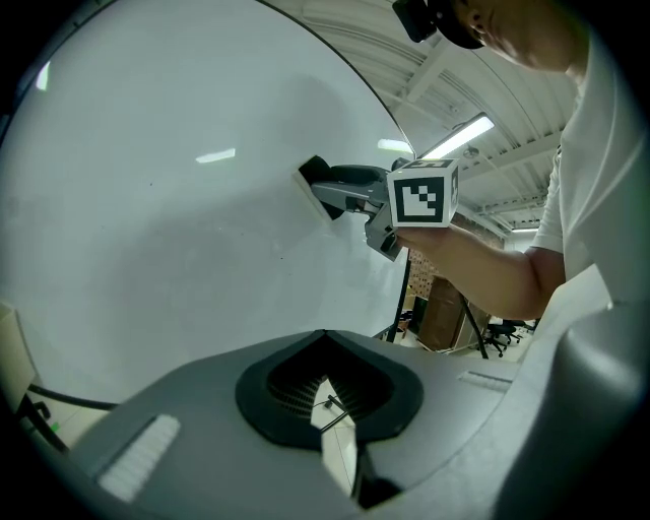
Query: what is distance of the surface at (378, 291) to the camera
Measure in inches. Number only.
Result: 20.2
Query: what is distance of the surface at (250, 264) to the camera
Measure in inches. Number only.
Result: 8.4
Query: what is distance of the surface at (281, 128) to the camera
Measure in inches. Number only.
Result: 8.2
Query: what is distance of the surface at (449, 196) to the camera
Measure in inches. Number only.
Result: 4.9
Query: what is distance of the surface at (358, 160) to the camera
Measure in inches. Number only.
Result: 13.8
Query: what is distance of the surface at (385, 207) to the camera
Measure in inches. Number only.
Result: 7.0
